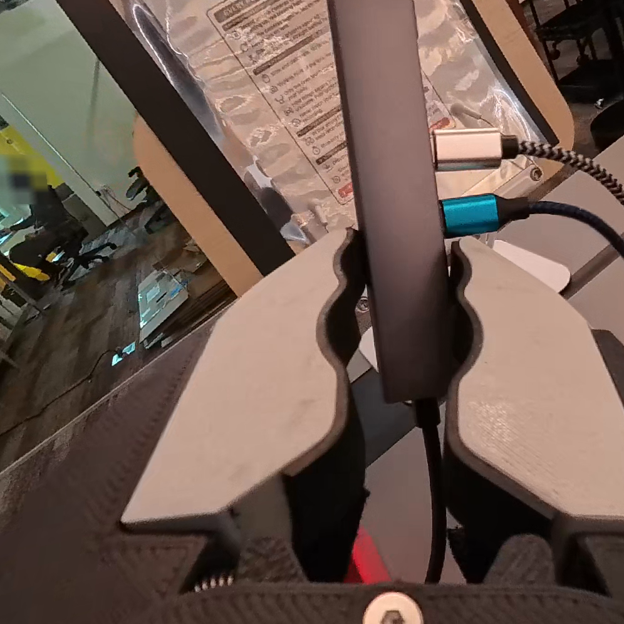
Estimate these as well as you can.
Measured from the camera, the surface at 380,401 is 52.5 cm away.
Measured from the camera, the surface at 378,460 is 47.0 cm away.
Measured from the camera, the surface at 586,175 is 59.8 cm away.
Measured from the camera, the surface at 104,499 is 7.4 cm away.
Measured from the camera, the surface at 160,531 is 7.0 cm away.
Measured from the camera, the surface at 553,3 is 311.5 cm away.
